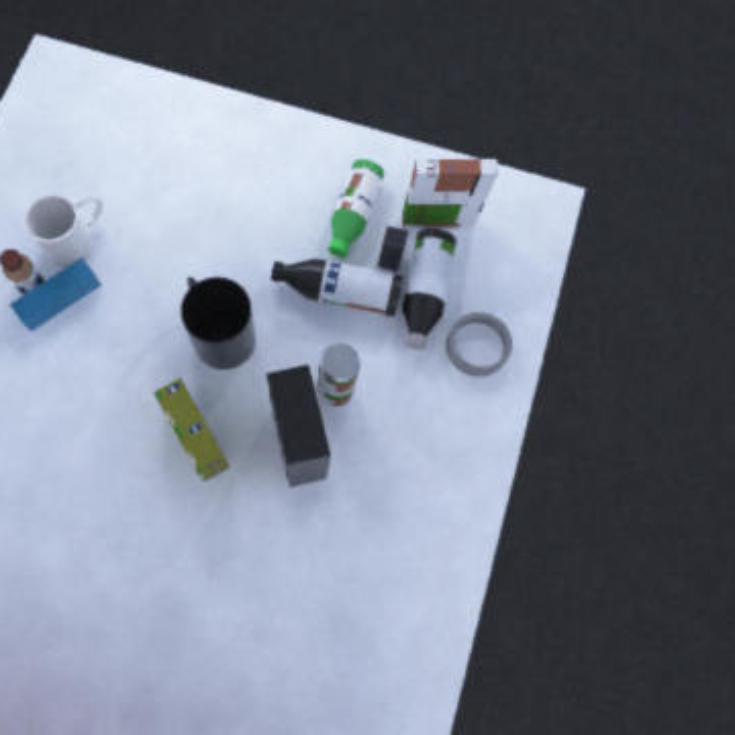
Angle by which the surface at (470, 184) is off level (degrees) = 89°
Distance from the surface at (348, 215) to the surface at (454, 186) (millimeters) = 161 millimeters
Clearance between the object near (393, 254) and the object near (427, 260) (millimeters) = 14 millimeters
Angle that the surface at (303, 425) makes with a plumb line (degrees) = 90°
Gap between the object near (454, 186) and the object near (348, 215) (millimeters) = 44 millimeters
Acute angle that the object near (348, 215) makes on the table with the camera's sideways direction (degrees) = 72°
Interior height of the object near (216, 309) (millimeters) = 120 millimeters
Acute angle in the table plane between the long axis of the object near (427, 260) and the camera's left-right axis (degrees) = 78°
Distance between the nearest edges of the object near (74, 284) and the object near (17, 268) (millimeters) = 10 millimeters
